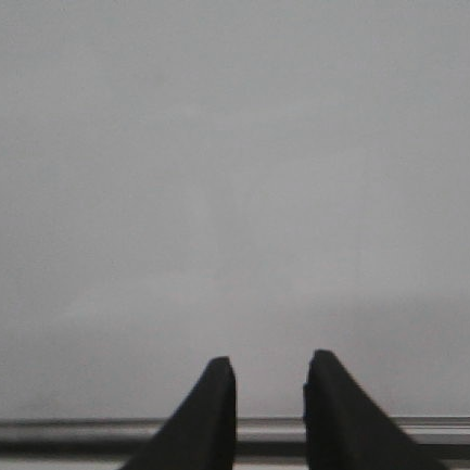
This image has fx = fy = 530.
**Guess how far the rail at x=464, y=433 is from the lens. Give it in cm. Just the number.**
32.2

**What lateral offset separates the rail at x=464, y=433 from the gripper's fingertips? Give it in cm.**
right by 11.7

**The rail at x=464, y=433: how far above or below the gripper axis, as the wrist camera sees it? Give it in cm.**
down by 14.6

